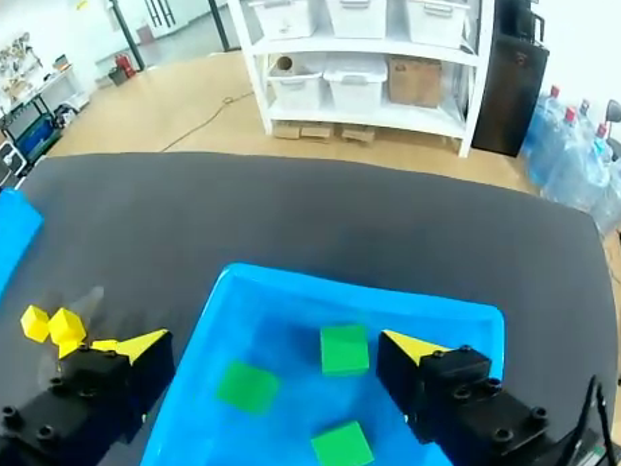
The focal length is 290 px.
Find which of the surface at (297, 361) and the surface at (217, 80) lies farther from the camera.
The surface at (217, 80).

Depth to the surface at (232, 156), please. A rough figure will do. Spell it out.
Three hundred forty-seven millimetres.

Looking at this photo, what's the depth of the surface at (340, 77)? A rough figure will do. Spell it out.
One thousand one hundred seventy-eight millimetres.

Compare the surface at (280, 369) with the surface at (491, 228): which one is closer to the camera?
The surface at (280, 369).

Report the depth value at the surface at (524, 252). A rough figure will do. Spell it out.
Two hundred twenty millimetres.

